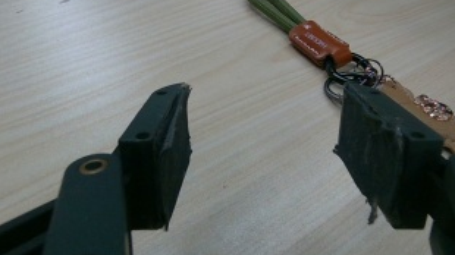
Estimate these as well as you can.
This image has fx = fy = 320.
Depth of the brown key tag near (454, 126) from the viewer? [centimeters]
Maybe 15.1 cm.
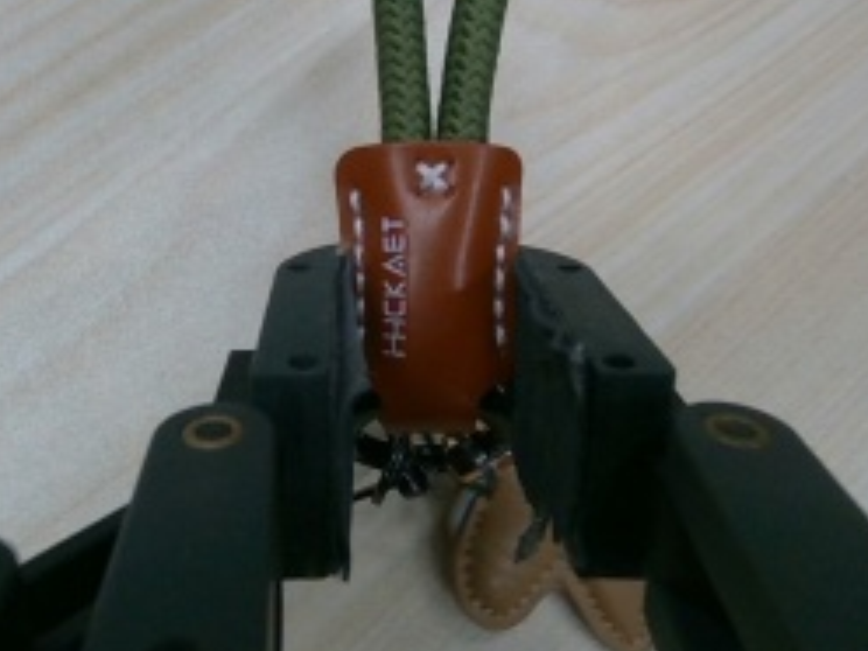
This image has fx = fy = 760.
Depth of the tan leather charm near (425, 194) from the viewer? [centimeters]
Maybe 8.6 cm.
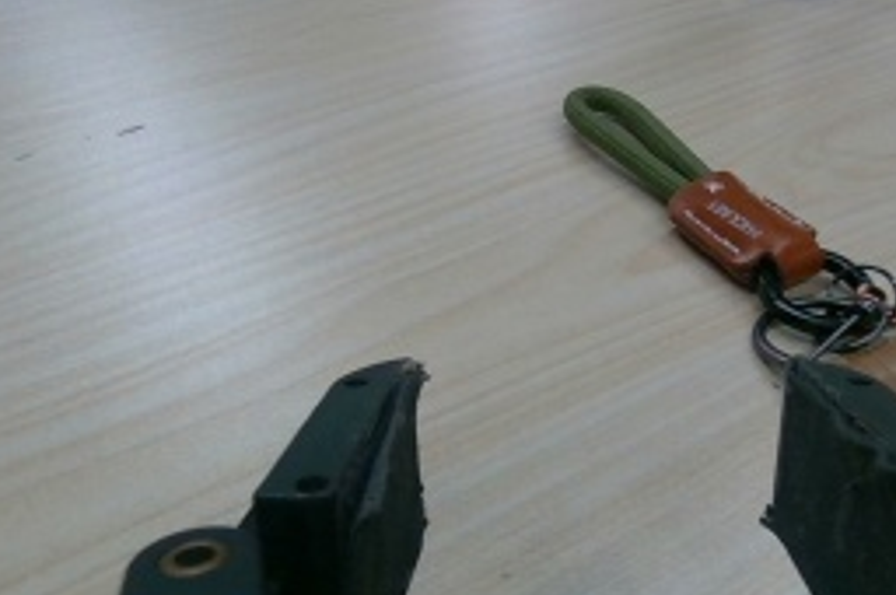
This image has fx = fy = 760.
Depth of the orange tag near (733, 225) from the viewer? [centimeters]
Maybe 18.7 cm.
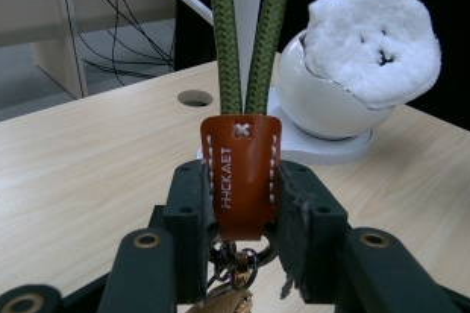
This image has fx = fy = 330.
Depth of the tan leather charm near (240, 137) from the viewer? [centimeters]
Maybe 8.4 cm.
